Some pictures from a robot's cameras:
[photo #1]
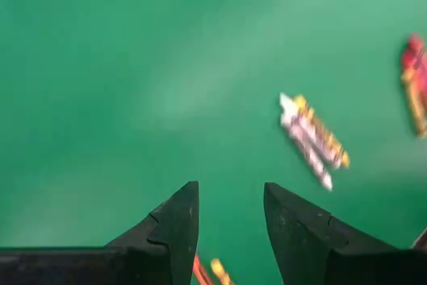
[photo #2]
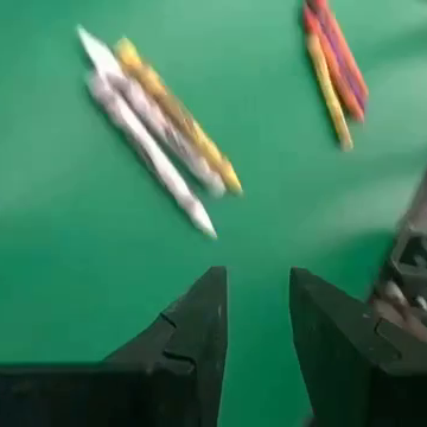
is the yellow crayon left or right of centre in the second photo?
left
